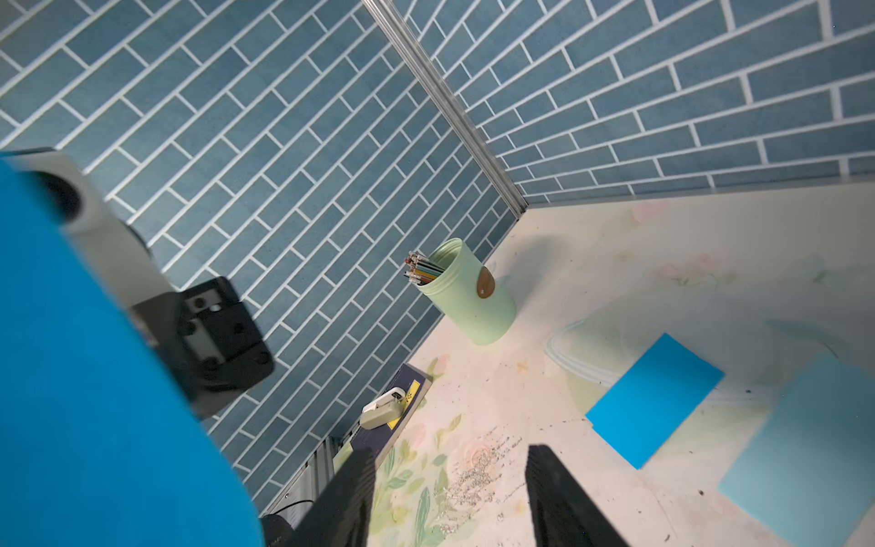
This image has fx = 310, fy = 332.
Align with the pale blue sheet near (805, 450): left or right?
right

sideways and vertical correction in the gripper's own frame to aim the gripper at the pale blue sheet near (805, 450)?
right 27.2 cm and down 11.9 cm

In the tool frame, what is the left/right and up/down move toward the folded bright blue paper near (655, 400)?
right 21.1 cm and down 14.6 cm

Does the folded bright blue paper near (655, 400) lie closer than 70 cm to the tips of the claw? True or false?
true

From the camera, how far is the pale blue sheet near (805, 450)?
22.9 cm

